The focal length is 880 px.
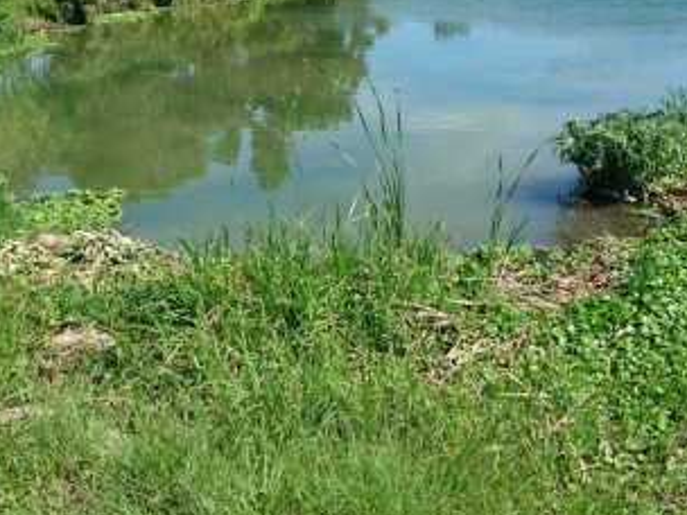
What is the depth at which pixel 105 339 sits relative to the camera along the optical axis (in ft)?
13.9

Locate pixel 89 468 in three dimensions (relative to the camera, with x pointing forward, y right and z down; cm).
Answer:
(310, -87, 72)

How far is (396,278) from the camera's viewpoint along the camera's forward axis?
4.44 meters

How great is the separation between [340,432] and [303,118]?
8715 mm

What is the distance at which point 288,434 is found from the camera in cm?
336

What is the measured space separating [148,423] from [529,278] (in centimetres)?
290

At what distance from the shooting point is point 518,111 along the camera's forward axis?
11922 millimetres

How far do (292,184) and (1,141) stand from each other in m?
4.35

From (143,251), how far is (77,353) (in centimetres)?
183

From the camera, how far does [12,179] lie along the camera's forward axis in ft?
29.8

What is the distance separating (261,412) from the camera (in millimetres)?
3399

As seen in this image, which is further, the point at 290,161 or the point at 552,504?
the point at 290,161

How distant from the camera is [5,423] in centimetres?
341

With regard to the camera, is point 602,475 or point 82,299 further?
point 82,299

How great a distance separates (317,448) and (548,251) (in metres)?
3.68

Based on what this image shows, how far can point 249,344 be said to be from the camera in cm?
408

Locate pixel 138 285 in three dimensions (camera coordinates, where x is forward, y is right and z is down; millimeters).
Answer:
(4745, -1093, 146)

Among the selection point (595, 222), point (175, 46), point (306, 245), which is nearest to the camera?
point (306, 245)

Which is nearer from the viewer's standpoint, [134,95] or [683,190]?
[683,190]

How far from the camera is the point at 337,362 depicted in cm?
372

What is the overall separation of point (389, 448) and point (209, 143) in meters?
7.90

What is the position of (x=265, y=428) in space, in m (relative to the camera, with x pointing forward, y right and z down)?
(3.34, -0.29, 0.62)

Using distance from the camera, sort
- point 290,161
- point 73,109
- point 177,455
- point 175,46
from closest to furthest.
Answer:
point 177,455, point 290,161, point 73,109, point 175,46
